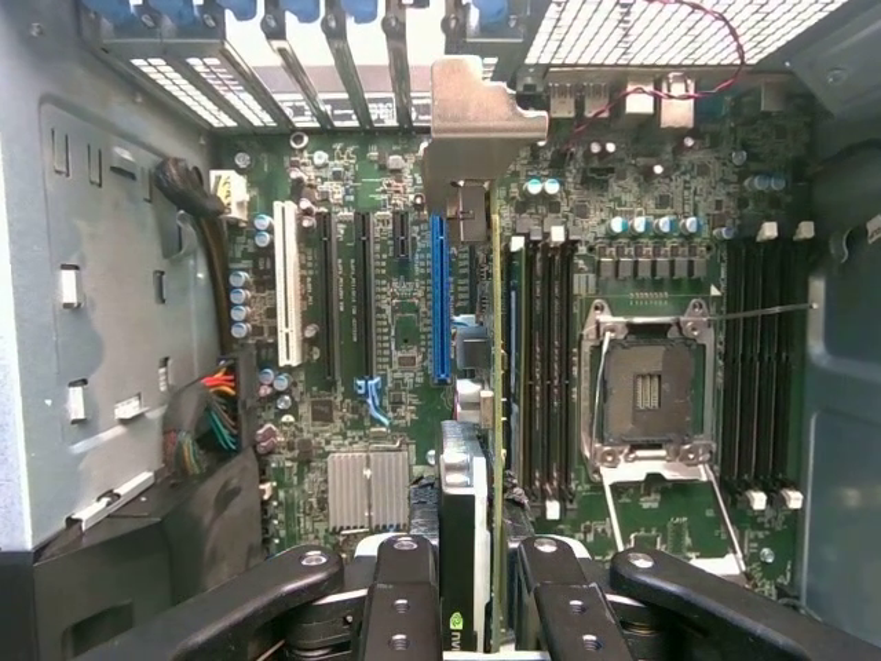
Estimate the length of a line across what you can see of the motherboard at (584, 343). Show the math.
True span ≈ 30.7 cm
Edge pixels: (255, 343), (801, 343)
Span in pixels = 801 - 255 = 546 px
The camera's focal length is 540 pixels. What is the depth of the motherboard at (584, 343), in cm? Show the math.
Distance = focal length * true span / span in pixels = 540 * 30.7 / 546 = 30.4 cm
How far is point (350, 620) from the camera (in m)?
0.094
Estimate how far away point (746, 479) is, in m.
0.305
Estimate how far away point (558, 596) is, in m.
0.087
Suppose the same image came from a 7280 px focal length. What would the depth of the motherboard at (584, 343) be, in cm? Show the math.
Distance = focal length * true span / span in pixels = 7280 * 30.7 / 546 = 409.3 cm
